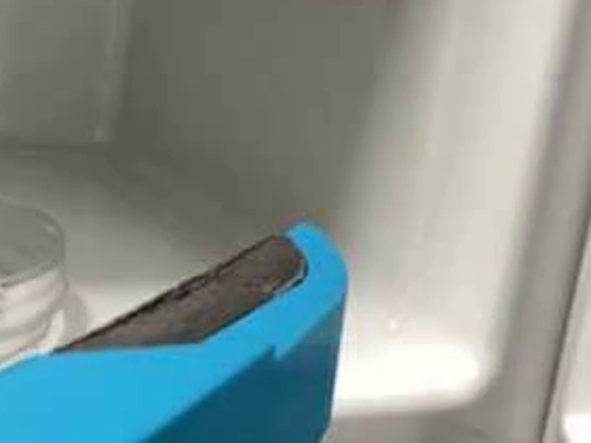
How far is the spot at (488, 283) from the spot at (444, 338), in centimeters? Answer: 1.4
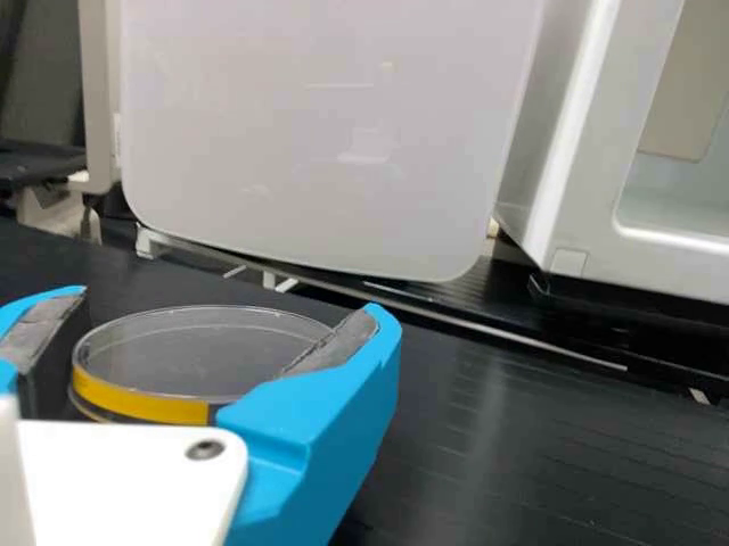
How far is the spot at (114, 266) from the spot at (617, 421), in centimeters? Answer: 30.8
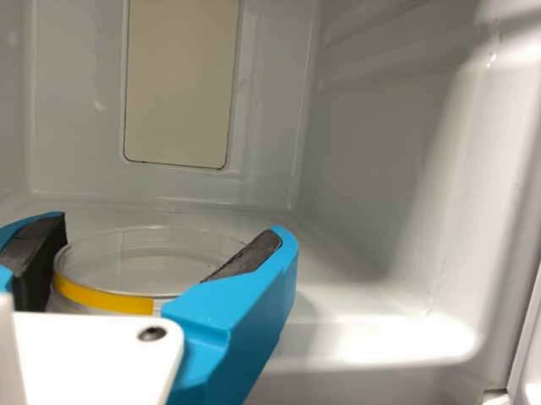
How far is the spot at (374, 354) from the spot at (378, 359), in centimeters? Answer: 0.2
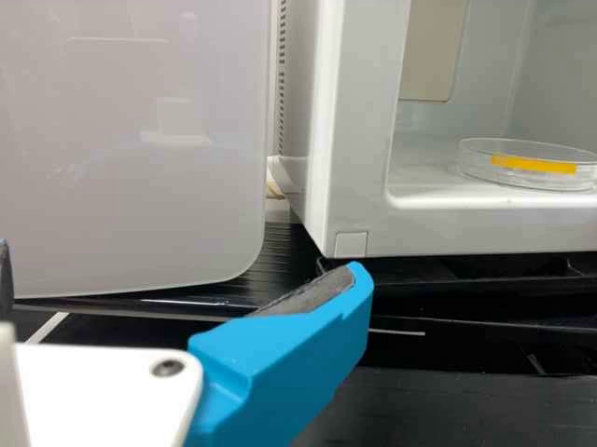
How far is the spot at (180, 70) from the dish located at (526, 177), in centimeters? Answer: 21.7
